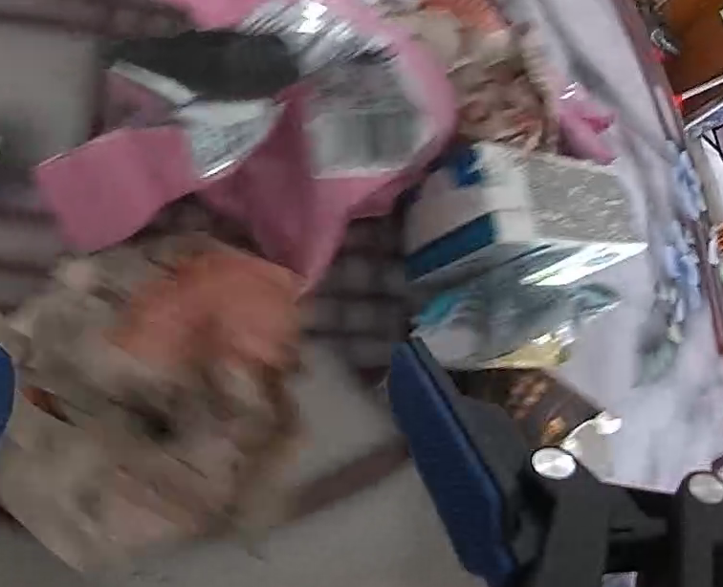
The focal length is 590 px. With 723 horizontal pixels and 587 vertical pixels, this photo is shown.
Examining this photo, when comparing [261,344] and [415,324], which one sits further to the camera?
[415,324]

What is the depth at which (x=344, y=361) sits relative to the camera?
21.4cm

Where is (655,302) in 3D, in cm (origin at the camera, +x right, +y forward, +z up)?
(19.3, 34.9, -1.3)

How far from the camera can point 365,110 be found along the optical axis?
163 millimetres

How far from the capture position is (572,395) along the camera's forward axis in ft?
0.781

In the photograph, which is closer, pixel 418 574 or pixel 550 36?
pixel 418 574

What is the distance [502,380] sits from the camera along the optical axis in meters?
0.227

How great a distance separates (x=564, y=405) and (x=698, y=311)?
224 millimetres

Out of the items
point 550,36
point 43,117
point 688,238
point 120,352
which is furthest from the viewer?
point 688,238

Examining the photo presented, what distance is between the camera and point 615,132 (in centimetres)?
37.7

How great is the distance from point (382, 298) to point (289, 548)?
0.325ft

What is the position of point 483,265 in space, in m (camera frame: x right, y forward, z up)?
(0.045, 0.212, 0.009)

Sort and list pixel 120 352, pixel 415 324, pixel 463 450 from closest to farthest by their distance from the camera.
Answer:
pixel 463 450, pixel 120 352, pixel 415 324

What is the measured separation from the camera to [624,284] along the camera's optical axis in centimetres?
33.1

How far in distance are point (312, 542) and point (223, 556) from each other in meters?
0.032

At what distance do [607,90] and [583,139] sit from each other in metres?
0.168

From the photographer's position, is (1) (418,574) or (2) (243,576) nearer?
(2) (243,576)

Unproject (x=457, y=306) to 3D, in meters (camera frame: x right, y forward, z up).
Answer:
(0.036, 0.216, -0.005)

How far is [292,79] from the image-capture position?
0.144 meters

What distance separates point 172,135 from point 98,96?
0.079m

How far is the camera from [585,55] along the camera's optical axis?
38.8cm

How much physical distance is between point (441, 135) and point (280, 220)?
5.8cm

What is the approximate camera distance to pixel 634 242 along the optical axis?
24.9 cm
